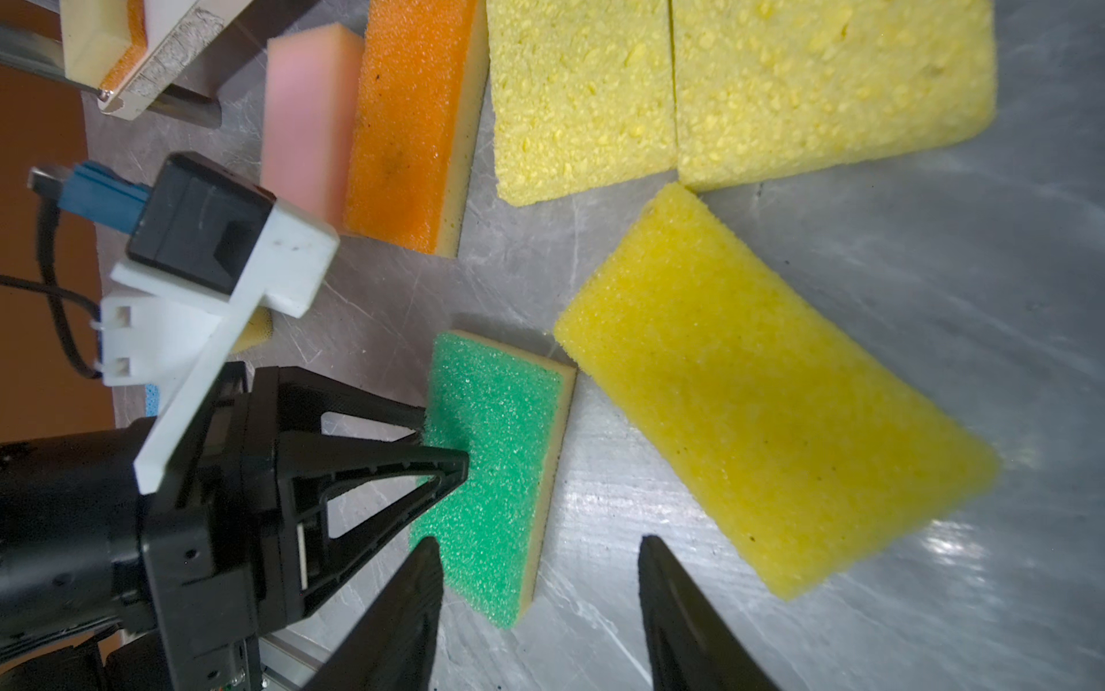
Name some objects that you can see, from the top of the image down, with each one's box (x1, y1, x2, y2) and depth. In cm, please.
1. yellow sponge: [672, 0, 997, 191], 11.9 cm
2. yellow sponge: [487, 0, 676, 206], 14.9 cm
3. orange sponge: [345, 0, 488, 256], 18.1 cm
4. pink sponge: [260, 24, 364, 229], 20.9 cm
5. yellow sponge: [555, 185, 999, 598], 11.4 cm
6. green sponge: [410, 332, 576, 628], 17.1 cm

